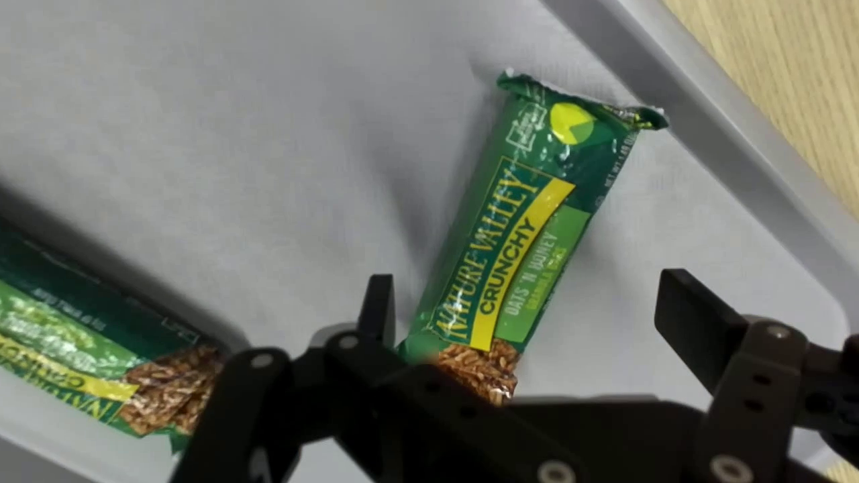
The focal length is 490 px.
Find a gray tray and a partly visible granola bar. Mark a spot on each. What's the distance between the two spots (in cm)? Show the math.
Gray tray: at (256, 135), depth ~ 16.6 cm
Partly visible granola bar: at (86, 346), depth ~ 16.4 cm
Difference across the image ~ 9.0 cm
Depth difference = 16.6 - 16.4 = 0.2 cm
Straight-line distance = sqrt(difference across the image**2 + depth difference**2) = sqrt(9.0**2 + 0.2**2) = 9.0 cm
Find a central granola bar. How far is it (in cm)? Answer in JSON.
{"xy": [513, 232], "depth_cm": 15.7}
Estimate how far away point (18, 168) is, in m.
0.166
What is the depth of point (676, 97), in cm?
16.2
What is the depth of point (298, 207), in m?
0.176
